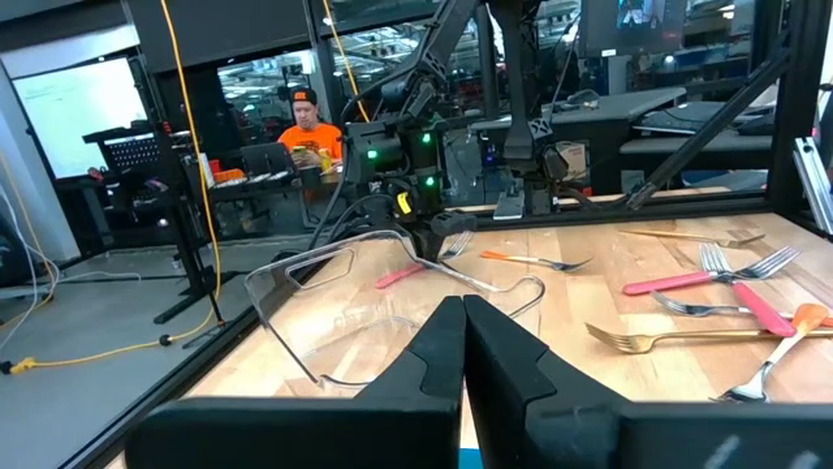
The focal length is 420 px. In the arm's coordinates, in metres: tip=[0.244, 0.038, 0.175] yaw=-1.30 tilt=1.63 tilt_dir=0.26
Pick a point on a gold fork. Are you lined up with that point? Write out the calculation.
Gold fork: at (634, 344)
Spot straight below the gripper: below the image
Gap right in the image ≈ 0.166 m
Gap up in the image ≈ 0.241 m
Image right, in the arm's axes = (cos(yaw), sin(yaw)) = (cos(-1.30), sin(-1.30)) = (0.267, -0.964)
Image up, in the arm's axes = (-sin(yaw), cos(yaw)) = (0.964, 0.267)
Move = gap right × image right + gap up × image up = 0.166 × (0.267, -0.964) + 0.241 × (0.964, 0.267) = (0.277, -0.096) m
Goal = tip + move = (0.244, 0.038) + (0.277, -0.096) = (0.521, -0.058) m
Distance to move = √(0.277² + (-0.096)²) = 0.293 m
Lined up (within 0.02 m)? 0.293 ≥ 0.02, so no
